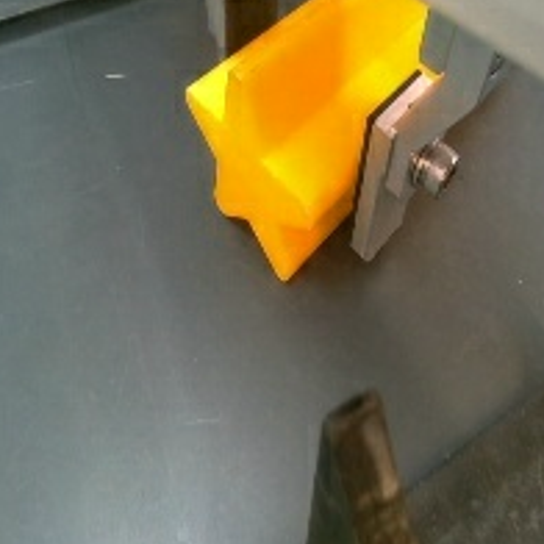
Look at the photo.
[request] What is the distance between the camera and point (417, 281) (inches)? Return JSON.
[reply] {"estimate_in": 5.5}
[request] How far does the camera sit from point (154, 281) (inches)? Return JSON.
[reply] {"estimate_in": 5.6}
[request] How far does the camera sit from point (534, 401) (inches)? Return JSON.
[reply] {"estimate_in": 4.5}
[request] Checking: how far is point (398, 512) from my camera right now (inches)? Return JSON.
[reply] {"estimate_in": 1.8}
[request] I need the actual distance from point (398, 512) to point (534, 401), not the on-screen one. (Unit: inches) Return JSON.
[reply] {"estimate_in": 3.6}
[request] How far away does point (43, 445) sit from the point where this was shot (inches)? Return JSON.
[reply] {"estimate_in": 4.7}
[request] Who's closer to the camera, point (167, 317) or point (509, 476)? Return JSON.
[reply] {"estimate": "point (509, 476)"}
